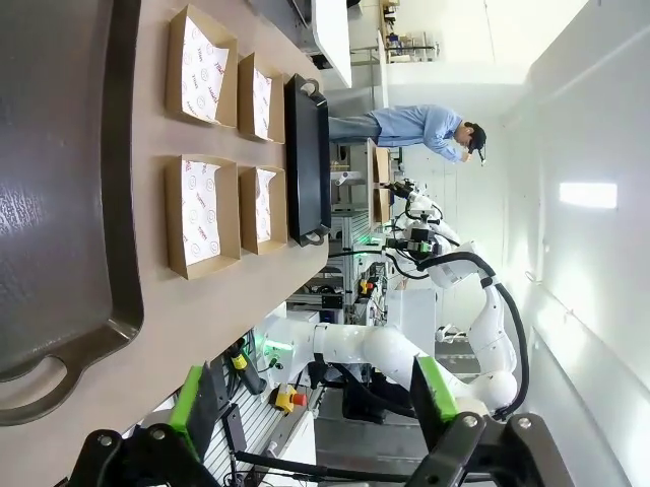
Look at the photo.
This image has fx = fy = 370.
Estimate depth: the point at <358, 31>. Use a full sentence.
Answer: In camera coordinates, the point at <358, 31> has a depth of 4033 mm.
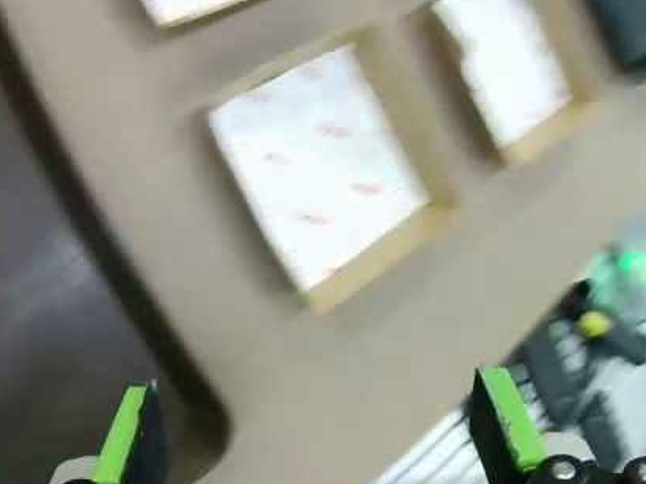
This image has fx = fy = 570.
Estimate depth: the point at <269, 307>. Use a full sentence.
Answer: In camera coordinates, the point at <269, 307> has a depth of 360 mm.
